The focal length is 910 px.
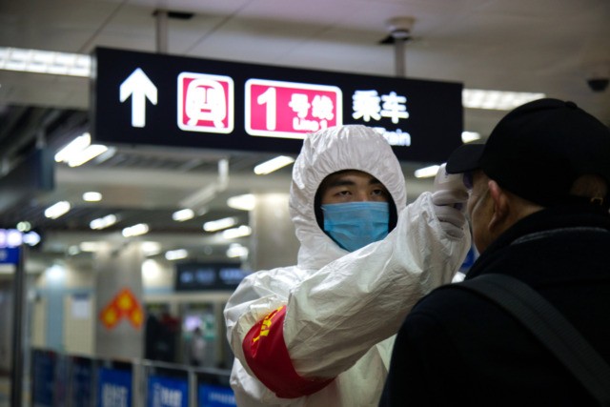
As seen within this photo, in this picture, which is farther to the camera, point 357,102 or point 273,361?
point 357,102

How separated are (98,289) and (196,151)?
2237 centimetres

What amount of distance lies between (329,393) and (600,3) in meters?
4.51

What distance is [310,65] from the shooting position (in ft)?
24.3

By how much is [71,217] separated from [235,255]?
13.5 meters

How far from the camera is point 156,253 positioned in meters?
32.8

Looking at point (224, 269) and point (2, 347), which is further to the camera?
point (224, 269)

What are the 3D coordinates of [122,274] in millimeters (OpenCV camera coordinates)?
(-5351, 2068, 26734)

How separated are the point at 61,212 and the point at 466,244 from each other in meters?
17.3

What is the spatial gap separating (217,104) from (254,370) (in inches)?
131

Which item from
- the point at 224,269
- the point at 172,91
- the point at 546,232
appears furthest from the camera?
the point at 224,269

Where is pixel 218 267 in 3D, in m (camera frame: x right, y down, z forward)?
(-2.50, 1.85, 26.42)

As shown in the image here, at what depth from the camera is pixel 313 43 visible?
6.73m

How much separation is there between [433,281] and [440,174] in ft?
0.73

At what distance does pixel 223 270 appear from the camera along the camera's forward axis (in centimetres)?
2642

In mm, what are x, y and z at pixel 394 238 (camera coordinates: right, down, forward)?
(183, 73, 1877)

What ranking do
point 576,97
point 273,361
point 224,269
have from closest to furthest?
1. point 273,361
2. point 576,97
3. point 224,269

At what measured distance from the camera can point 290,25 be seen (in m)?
6.25

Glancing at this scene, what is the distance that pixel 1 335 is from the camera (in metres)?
13.4

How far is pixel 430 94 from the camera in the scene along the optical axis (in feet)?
19.4

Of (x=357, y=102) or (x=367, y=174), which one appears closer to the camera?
(x=367, y=174)

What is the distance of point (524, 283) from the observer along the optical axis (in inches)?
54.2

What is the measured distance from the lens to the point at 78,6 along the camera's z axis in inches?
227
